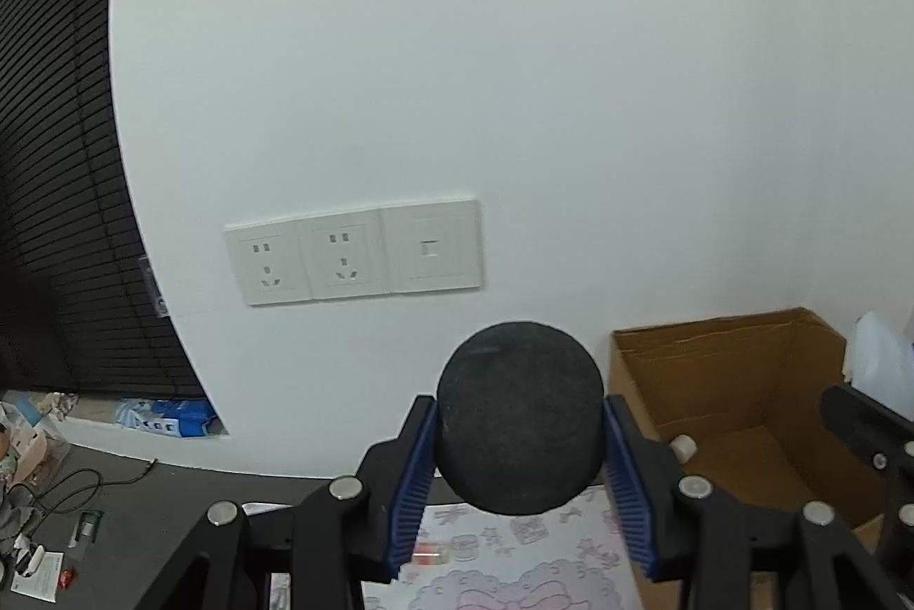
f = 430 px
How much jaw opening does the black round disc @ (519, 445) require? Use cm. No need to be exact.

4 cm

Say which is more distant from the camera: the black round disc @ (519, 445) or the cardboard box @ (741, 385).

the cardboard box

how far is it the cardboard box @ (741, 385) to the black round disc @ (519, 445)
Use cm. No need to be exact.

50 cm

